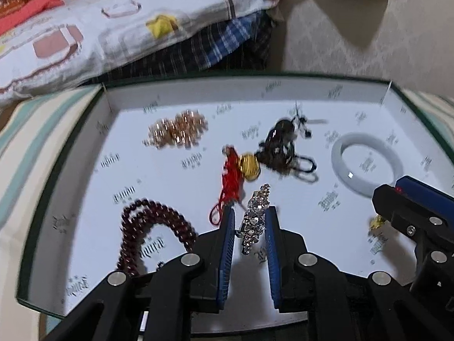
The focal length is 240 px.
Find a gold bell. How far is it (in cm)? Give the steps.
Pixel: (245, 167)
Edges: (244, 153), (255, 179)
Size in the image = √((255 − 244)² + (179 − 153)²) = 28 px
Real size ≈ 2.1 cm
Depth = focal length × real size ÷ size in the image = 240 × 2.1 ÷ 28 = 18.0 cm
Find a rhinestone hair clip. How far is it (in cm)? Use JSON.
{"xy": [256, 215], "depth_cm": 13.1}
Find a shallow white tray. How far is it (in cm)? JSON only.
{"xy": [400, 105], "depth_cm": 23.2}
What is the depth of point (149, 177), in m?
0.167
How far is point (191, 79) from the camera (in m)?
0.216
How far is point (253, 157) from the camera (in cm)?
17.7
